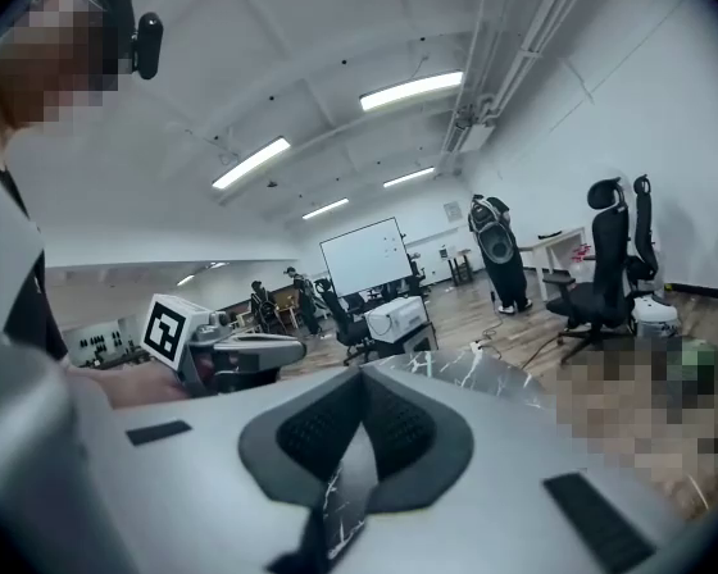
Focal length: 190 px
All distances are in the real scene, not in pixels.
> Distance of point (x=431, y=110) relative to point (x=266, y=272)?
5.23 metres
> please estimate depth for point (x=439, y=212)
4.60 metres
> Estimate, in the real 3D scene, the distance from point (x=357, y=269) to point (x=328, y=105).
2.64 metres
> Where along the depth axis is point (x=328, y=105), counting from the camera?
2.22 metres
